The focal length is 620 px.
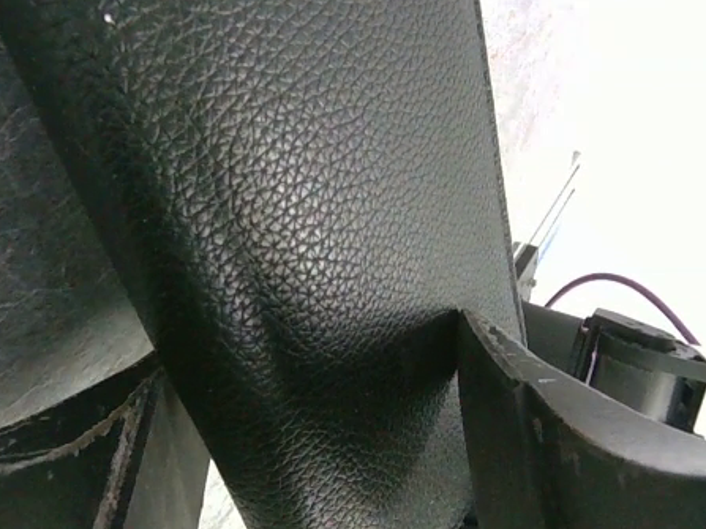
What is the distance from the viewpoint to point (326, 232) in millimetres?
108

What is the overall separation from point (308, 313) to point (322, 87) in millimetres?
39

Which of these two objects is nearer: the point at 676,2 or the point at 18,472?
the point at 18,472

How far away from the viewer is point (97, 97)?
7.8 cm

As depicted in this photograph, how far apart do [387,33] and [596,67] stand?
23.94 inches

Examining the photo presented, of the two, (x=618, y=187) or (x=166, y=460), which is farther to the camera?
(x=618, y=187)

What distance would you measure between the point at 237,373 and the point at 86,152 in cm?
4.1

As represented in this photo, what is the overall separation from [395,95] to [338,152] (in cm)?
1.9

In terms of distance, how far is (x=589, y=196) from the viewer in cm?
73.1

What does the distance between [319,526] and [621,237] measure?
2.321ft

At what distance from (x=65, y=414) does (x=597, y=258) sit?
765 millimetres

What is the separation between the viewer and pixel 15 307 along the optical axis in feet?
0.38

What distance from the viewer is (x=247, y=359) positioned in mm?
100

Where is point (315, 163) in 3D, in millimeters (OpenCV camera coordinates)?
(-6, -17, 104)

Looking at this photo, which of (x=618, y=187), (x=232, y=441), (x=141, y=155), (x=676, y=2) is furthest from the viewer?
(x=618, y=187)

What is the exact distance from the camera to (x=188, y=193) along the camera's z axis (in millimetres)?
87

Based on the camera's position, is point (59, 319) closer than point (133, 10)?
No

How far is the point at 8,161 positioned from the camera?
4.20 inches

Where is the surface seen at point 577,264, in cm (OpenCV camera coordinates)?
(28.4, 0.0, 78.6)

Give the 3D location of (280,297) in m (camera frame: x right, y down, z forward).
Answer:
(-0.012, 0.005, 0.102)

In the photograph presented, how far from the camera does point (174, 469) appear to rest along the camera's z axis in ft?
0.34

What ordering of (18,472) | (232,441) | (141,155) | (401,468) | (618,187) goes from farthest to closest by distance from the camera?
(618,187), (401,468), (232,441), (141,155), (18,472)

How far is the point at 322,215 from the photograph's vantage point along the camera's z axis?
0.351 ft
